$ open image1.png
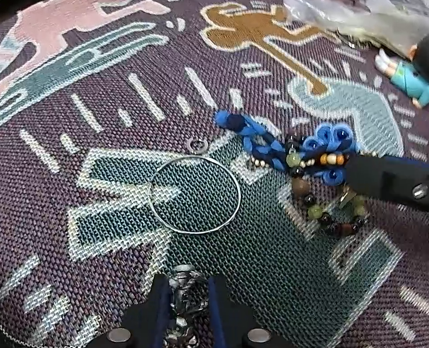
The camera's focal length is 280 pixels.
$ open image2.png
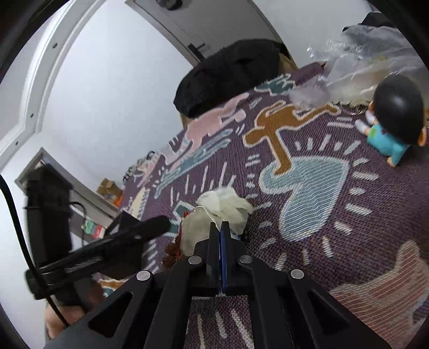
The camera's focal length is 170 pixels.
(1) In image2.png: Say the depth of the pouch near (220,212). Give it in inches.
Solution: 6.1 inches
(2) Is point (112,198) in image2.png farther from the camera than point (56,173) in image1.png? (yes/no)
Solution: yes
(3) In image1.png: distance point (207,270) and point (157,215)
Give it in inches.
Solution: 1.5 inches
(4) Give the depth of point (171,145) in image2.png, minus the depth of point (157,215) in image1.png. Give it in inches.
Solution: 14.1 inches
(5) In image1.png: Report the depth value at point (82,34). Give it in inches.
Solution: 9.9 inches
